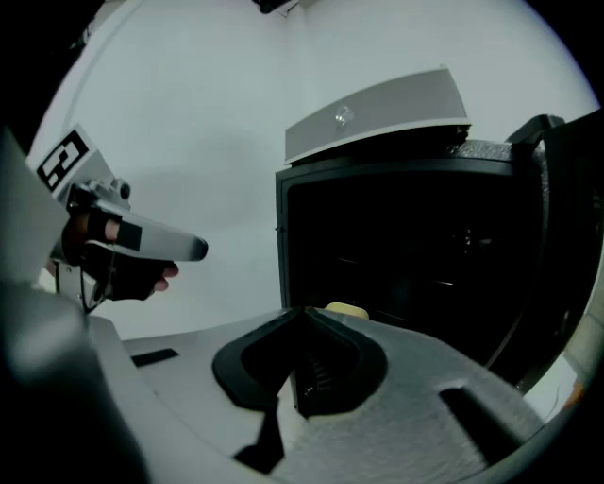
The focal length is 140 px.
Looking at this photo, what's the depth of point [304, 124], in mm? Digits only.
177

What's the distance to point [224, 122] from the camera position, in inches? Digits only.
16

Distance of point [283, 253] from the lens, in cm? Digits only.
27

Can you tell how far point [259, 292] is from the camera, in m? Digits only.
0.62

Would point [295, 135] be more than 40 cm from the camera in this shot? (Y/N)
N.

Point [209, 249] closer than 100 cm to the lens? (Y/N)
Y.

